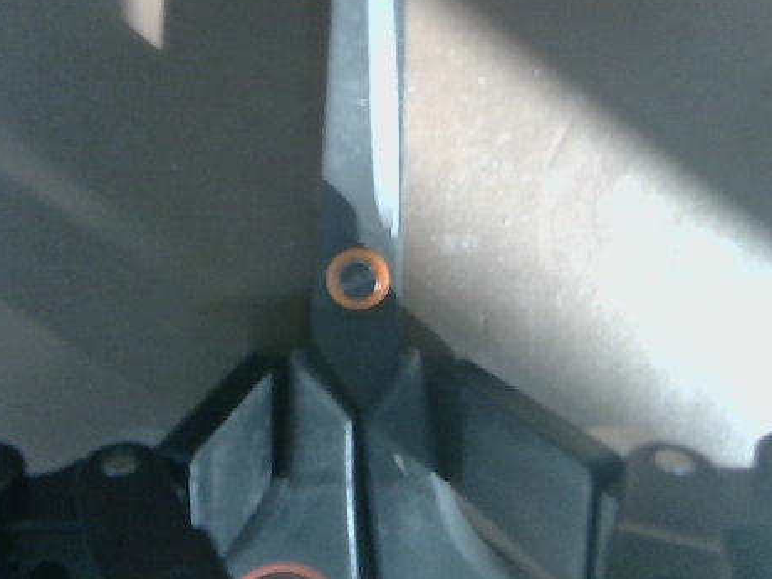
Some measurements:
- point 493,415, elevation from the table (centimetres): 2.2
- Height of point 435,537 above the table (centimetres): 2.1
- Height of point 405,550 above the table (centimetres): 2.2
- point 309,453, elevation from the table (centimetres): 1.6
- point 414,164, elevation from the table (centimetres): 0.0
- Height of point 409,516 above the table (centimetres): 2.0
